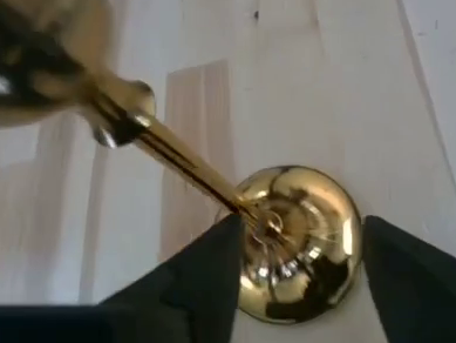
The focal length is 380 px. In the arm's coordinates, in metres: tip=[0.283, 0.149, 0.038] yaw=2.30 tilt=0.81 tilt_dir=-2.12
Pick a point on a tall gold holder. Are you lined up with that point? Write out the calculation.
Tall gold holder: at (0, 26)
Where the gripper would land if lowered vertically: (326, 254)
Offset right in the image ~ -0.013 m
Offset up in the image ~ 0.002 m
Image right, in the arm's axes = (cos(yaw), sin(yaw)) = (cos(2.30), sin(2.30)) = (-0.666, 0.746)
Image up, in the arm's axes = (-sin(yaw), cos(yaw)) = (-0.746, -0.666)
Move = offset right * image right + offset up * image up = -0.013 * (-0.666, 0.746) + 0.002 * (-0.746, -0.666) = (0.007, -0.011) m
New position = tip + move = (0.283, 0.149) + (0.007, -0.011) = (0.290, 0.138) m
Distance to move = sqrt(0.007**2 + (-0.011)**2) = 0.013 m
Lined up (within 0.02 m)? 0.013 < 0.02, so yes
